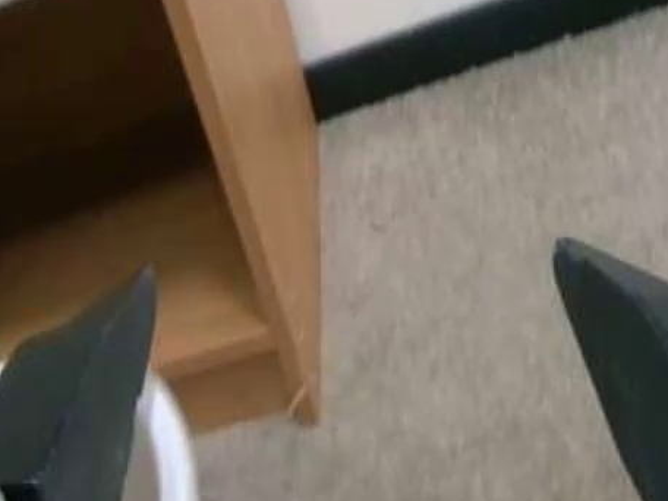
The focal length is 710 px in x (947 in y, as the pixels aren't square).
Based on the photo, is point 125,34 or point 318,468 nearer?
point 318,468

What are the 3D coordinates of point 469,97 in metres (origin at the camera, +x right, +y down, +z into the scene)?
(0.135, -0.116, 0.720)

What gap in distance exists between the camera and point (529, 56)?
0.74 metres

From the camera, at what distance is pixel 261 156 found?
50.9 cm

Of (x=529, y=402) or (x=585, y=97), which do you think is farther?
(x=585, y=97)

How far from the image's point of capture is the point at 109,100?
74.0cm

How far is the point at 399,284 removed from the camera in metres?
0.58

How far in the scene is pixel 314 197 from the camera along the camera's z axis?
668 millimetres

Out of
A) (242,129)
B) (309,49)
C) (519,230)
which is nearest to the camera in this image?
(242,129)

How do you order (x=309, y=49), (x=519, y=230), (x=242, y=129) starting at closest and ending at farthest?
(x=242, y=129), (x=519, y=230), (x=309, y=49)

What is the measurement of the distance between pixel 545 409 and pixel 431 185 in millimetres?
219

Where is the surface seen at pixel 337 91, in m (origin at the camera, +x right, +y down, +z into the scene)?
(0.003, -0.127, 0.758)

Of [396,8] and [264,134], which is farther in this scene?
[396,8]

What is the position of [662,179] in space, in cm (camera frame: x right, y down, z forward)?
(26.3, -4.3, 58.2)

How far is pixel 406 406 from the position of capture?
0.51m

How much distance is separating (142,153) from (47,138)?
0.14 meters

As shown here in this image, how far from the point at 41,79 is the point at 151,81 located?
0.12 meters

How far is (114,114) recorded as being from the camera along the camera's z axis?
744mm

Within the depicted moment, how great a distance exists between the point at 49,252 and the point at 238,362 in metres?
0.23

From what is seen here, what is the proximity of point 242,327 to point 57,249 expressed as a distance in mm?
226

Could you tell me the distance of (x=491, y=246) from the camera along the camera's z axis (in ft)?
1.91

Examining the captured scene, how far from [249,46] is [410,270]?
0.615 feet

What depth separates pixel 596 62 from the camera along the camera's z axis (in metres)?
0.70
